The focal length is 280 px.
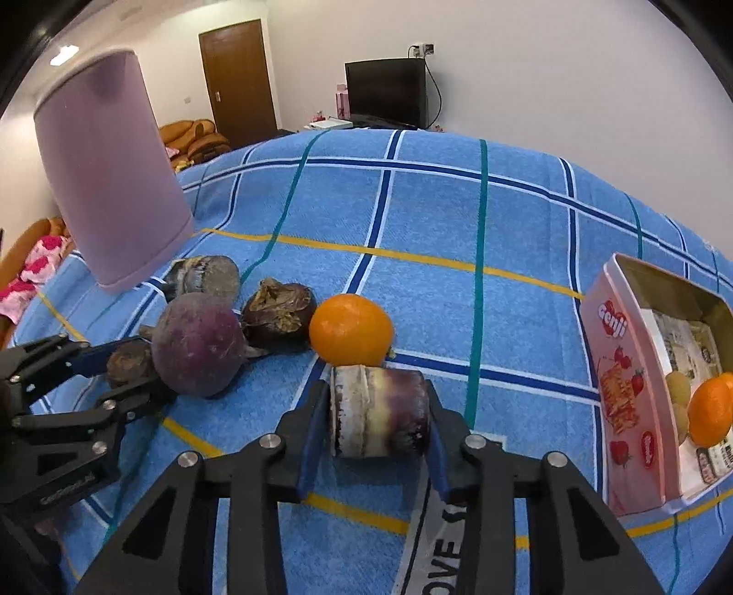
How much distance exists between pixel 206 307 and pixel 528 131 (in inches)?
54.88

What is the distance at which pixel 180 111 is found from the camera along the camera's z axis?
7.738 ft

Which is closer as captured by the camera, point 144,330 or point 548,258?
point 144,330

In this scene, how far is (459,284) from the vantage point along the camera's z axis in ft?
0.566

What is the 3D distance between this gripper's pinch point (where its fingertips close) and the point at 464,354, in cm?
5.2

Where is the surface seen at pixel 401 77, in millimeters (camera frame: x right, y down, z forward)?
(174, -1349, 1159)

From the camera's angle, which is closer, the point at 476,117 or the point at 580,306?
the point at 580,306

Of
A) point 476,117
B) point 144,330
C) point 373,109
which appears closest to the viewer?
point 144,330

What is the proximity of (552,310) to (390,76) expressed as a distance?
69.07 inches

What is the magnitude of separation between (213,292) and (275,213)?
0.104m

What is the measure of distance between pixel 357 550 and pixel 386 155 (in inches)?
10.18

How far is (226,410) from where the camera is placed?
12.4 centimetres

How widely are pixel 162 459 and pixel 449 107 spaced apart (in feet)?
5.628

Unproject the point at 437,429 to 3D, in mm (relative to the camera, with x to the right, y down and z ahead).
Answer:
(22, 37, 84)

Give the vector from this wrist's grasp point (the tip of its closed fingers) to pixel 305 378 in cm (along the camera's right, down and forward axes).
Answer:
(-3.3, -0.5, 0.6)

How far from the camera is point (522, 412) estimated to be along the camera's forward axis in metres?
0.116

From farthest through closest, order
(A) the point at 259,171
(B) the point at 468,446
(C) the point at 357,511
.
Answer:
(A) the point at 259,171 → (C) the point at 357,511 → (B) the point at 468,446

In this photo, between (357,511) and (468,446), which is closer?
(468,446)

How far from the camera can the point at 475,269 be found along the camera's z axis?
18.0 cm

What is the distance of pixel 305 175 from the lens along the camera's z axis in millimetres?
218

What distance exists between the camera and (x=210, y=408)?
0.124m

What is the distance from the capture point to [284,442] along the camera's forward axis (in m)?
0.075

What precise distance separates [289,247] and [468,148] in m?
0.170

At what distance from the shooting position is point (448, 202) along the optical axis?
0.195 m

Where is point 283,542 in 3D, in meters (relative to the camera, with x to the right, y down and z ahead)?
(-0.035, 0.092, 0.083)

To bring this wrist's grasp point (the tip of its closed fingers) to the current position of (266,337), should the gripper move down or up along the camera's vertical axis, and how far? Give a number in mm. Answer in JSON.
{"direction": "up", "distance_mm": 26}

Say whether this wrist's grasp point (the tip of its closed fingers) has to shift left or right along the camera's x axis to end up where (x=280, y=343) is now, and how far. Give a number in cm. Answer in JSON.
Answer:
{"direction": "left", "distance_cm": 4.5}
